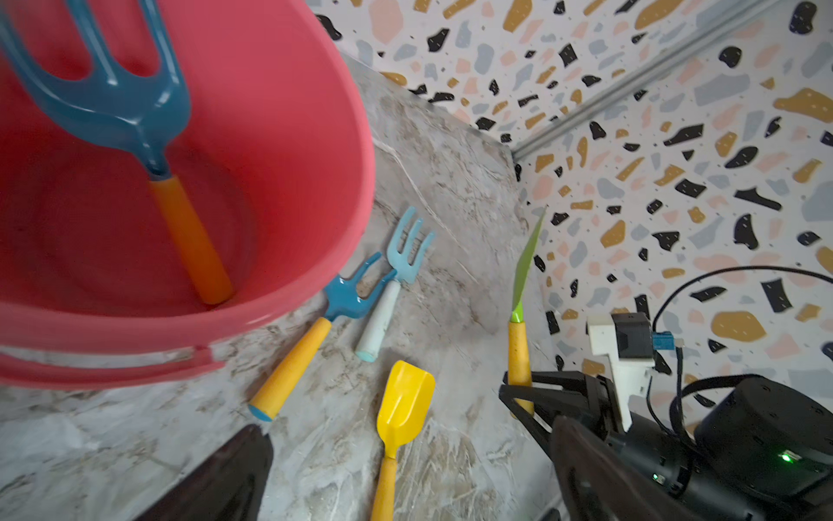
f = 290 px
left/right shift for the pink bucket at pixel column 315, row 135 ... Left by 7cm
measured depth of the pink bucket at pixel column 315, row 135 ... 21cm
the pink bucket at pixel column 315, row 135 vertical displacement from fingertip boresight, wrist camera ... Up by 7cm
